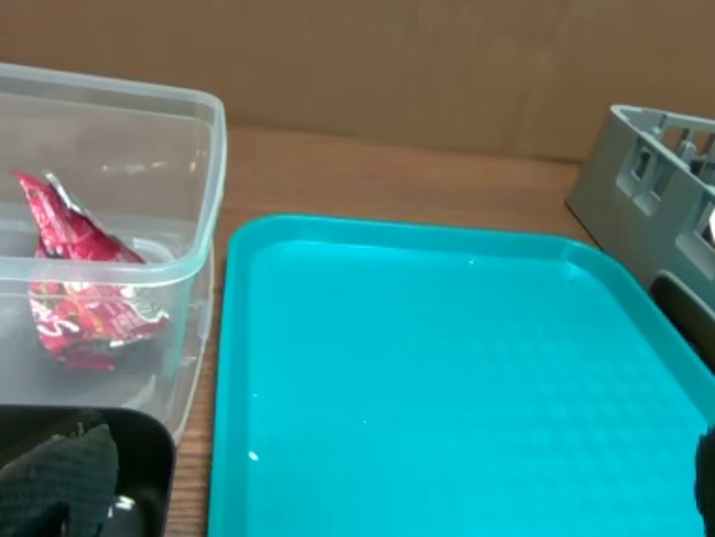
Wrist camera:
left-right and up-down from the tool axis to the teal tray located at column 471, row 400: 1.4 inches to the right, 6.4 inches down.
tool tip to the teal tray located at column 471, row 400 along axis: 7.6 inches.
